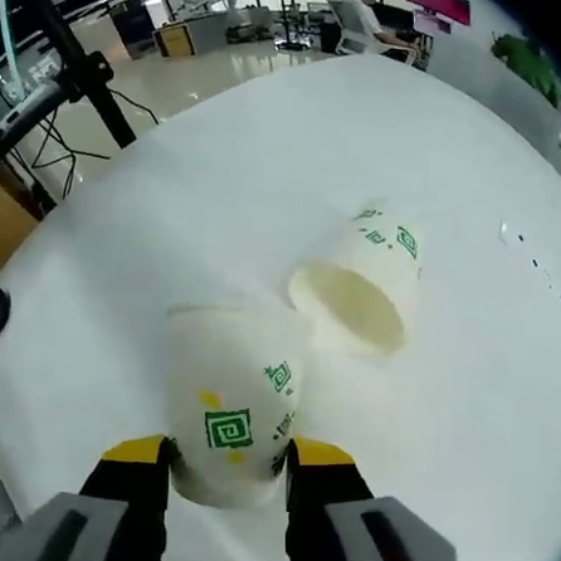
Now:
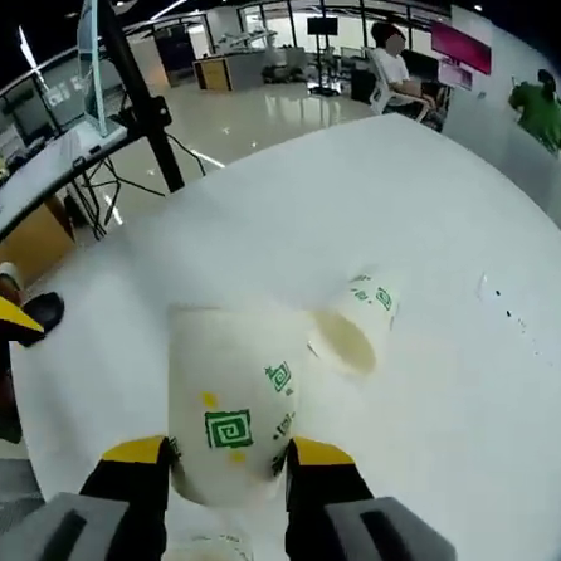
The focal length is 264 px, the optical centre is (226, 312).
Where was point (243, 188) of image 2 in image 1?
[203, 131]
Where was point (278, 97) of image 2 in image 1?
[245, 56]
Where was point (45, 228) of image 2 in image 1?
[9, 219]
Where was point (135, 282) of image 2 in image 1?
[80, 257]
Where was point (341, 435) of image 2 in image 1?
[356, 433]
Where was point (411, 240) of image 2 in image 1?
[414, 175]
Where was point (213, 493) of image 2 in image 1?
moved
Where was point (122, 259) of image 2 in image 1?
[68, 233]
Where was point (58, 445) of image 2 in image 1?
[23, 463]
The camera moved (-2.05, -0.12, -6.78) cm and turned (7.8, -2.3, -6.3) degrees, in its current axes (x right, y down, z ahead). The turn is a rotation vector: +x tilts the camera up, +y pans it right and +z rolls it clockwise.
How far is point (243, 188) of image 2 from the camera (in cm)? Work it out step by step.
In image 1: (203, 131)
Lens distortion: too large to triangulate
Depth by eye ~ 39.2 cm
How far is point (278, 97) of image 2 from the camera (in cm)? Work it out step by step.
In image 1: (245, 56)
Lens distortion: too large to triangulate
Depth by eye ~ 271.8 cm
